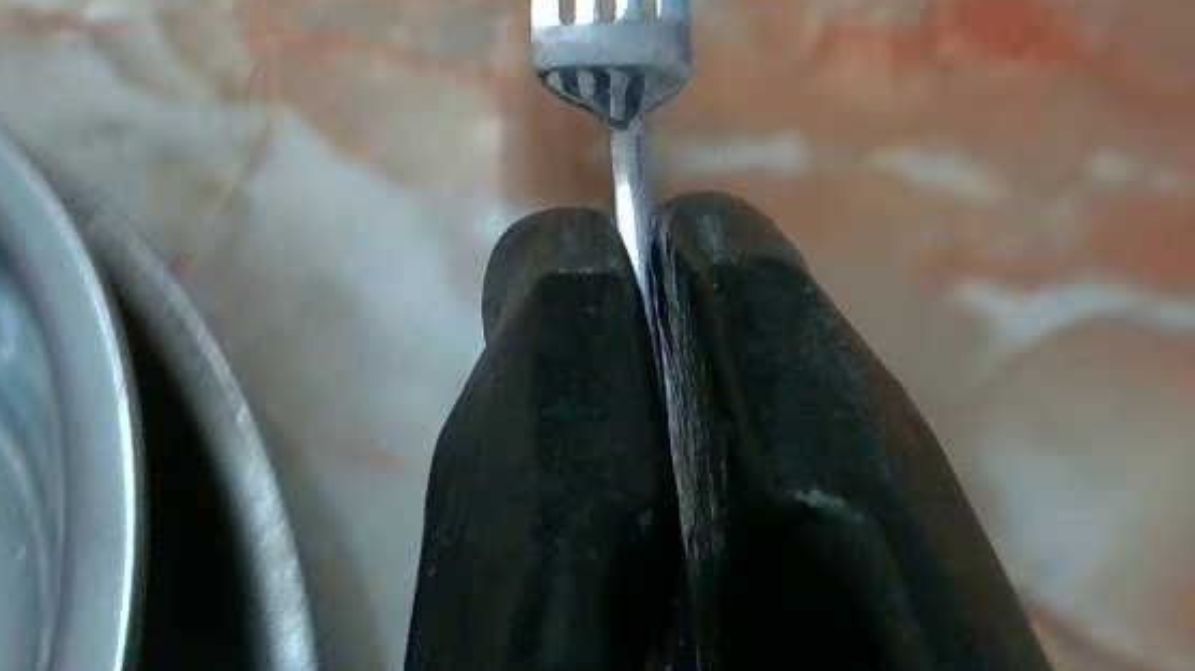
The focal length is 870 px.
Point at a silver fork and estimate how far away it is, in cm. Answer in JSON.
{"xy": [615, 65], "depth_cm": 12.4}
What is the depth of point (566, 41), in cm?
12.8
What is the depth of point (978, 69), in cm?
16.5
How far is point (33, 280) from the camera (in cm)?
8.4
